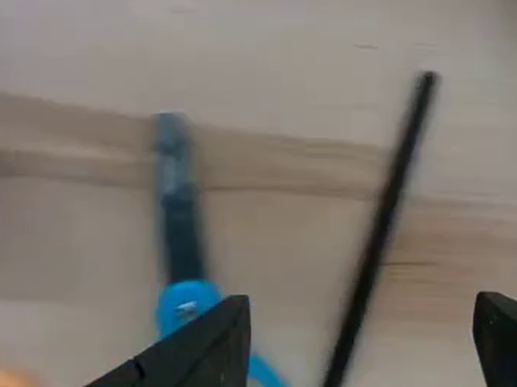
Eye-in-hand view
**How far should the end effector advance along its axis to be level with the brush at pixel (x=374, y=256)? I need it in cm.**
approximately 4 centimeters

